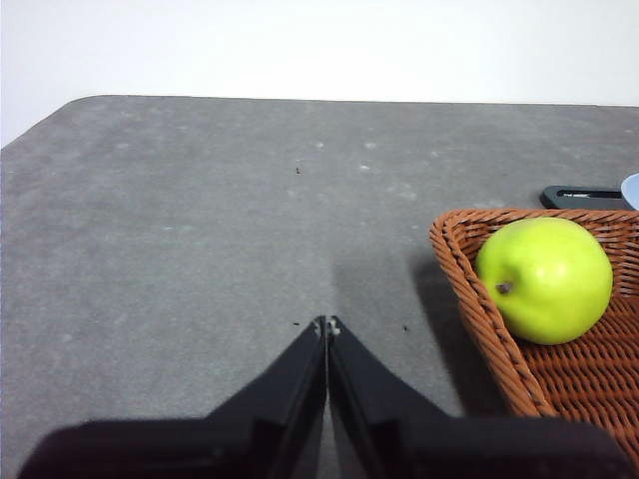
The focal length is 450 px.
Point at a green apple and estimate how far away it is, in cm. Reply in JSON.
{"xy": [543, 278], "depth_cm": 23.9}
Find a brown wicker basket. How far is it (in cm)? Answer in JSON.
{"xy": [468, 289], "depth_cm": 24.0}
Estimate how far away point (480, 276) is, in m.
0.265
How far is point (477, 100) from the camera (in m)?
0.780
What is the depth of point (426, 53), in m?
0.731
